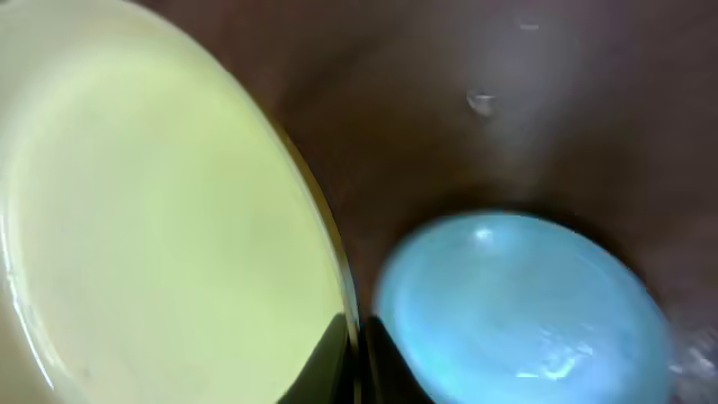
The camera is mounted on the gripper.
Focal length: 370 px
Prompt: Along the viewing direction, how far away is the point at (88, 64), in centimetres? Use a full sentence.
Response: The point at (88, 64) appears at a camera distance of 10.7 cm.

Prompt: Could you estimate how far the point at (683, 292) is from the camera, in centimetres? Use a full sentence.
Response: In this image, the depth of the point at (683, 292) is roughly 21.4 cm.

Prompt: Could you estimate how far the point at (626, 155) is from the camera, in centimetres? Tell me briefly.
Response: The point at (626, 155) is at a depth of 21.1 cm.

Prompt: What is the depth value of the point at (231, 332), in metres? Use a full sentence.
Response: Measured from the camera, the point at (231, 332) is 0.123 m away.

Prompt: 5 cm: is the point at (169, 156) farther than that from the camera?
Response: Yep

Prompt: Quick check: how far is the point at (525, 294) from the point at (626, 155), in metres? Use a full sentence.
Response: In the real scene, the point at (525, 294) and the point at (626, 155) are separated by 0.107 m, point to point.

